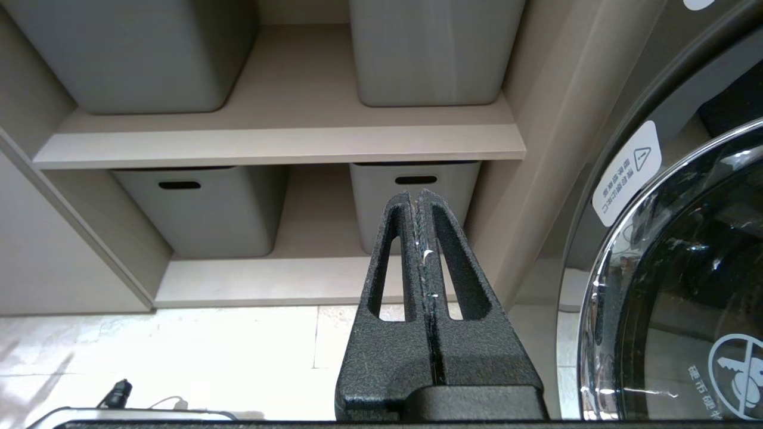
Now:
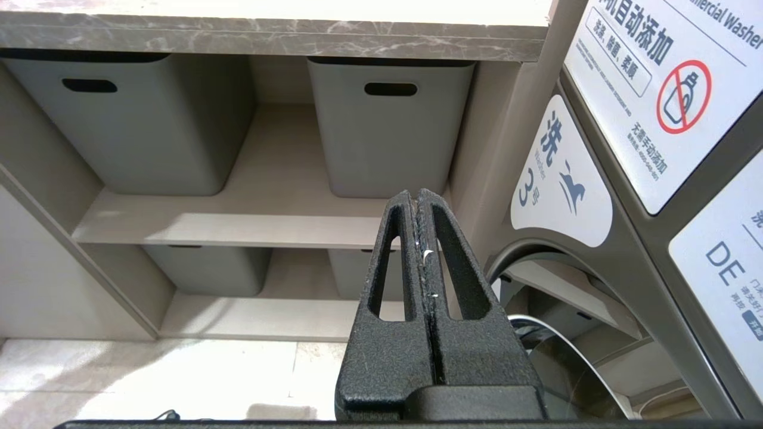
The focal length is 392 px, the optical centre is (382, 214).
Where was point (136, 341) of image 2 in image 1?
[128, 313]
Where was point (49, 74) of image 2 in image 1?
out of view
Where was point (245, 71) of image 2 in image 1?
out of view
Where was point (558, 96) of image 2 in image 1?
out of view
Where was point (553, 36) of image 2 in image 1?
out of view
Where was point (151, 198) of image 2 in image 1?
[134, 117]
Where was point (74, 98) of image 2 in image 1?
out of view
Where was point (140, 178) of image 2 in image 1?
[120, 87]
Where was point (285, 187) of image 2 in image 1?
[300, 101]
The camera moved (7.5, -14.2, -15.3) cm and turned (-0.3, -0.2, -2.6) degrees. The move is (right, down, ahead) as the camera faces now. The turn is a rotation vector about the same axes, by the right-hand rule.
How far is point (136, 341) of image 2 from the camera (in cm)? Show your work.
Same point in image 1: (128, 313)
Lens distortion: small
Without the rotation = (128, 313) rotated by (0.3, 0.2, 2.6) degrees = (126, 299)
Parallax in y = 299 - 341 = -42 px
Pixels from centre = 299 - 214 = 85 px
Depth = (focal length * move down - pixels from centre * move ahead) / parallax = (392 * (-14.2) - 85 * (-15.3)) / (-42) = (-5566.4 - (-1300.5)) / (-42) = -4265.9 / (-42) = 101.6 cm
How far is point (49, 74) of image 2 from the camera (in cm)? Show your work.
Same point in image 1: out of view, so can't triangulate
Depth by eye: about 56.4 cm
